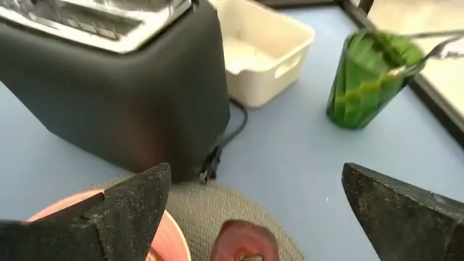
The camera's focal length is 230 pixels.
From the end effector fingertips to the dark red fruit at pixel <245, 243> it is 10 cm.
From the end effector fingertips to the green cup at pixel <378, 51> it is 28 cm.
From the end effector fingertips to the pink plate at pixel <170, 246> it is 17 cm.
